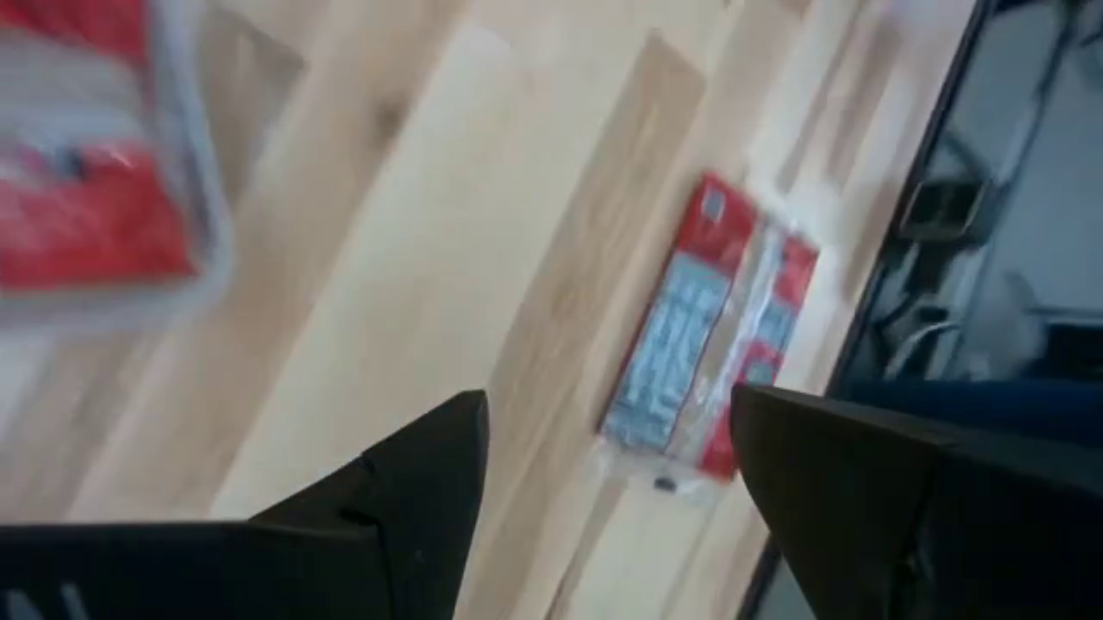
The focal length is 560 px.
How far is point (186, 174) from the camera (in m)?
0.207
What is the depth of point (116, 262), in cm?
19.0
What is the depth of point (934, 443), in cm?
6.6
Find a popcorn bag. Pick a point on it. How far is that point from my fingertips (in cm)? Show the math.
Where the fingertips would meet: at (608, 412), depth ≈ 11.0 cm
Popcorn bag: at (741, 266), depth ≈ 34.2 cm
Forward = object depth - fingertip depth = 34.2 - 11.0 = 23.2 cm
Right of the fingertips ≈ 10.4 cm
Down from the fingertips ≈ -4.9 cm
Total distance = √(forward² + right² + down²) = √(23.2² + 10.4² + (-4.9)²) = 25.9 cm
